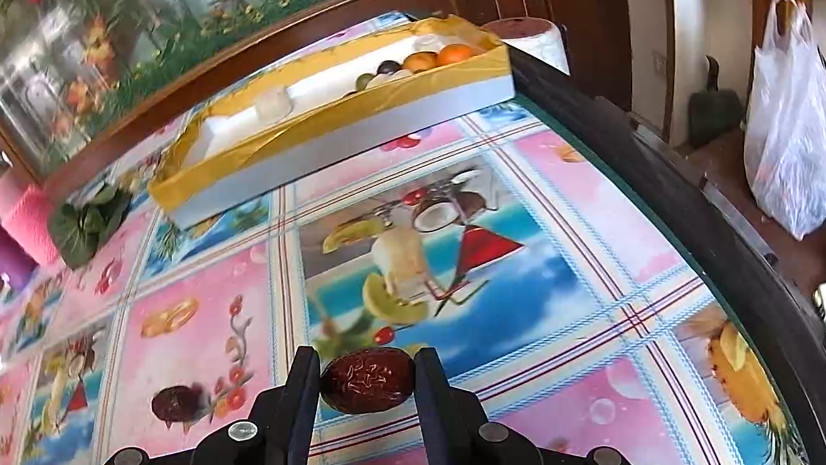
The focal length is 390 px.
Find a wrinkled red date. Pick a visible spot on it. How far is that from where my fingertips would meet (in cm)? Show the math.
Where the fingertips would meet: at (365, 363), depth ≈ 12.9 cm
Wrinkled red date: at (367, 380), depth ≈ 11.4 cm
Forward = object depth - fingertip depth = 11.4 - 12.9 = -1.5 cm
Right of the fingertips ≈ 0.0 cm
Down from the fingertips ≈ 0.1 cm
Distance = √(forward² + right² + down²) = √((-1.5)² + 0.0² + 0.1²) = 1.5 cm
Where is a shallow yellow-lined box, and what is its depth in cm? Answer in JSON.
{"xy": [342, 120], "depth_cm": 25.0}
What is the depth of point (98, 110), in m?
1.09
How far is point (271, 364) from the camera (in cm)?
17.9
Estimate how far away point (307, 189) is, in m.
0.27
